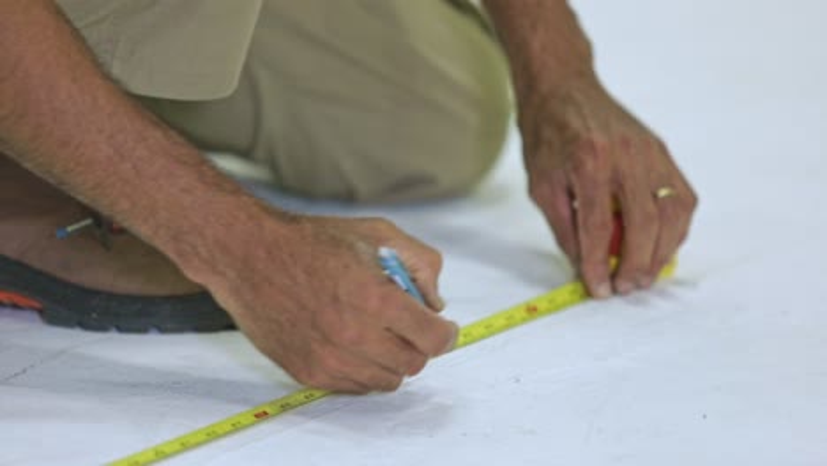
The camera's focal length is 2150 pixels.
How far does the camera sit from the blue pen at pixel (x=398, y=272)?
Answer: About 100.7 centimeters.
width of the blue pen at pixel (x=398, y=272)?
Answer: About 0.9 centimeters.
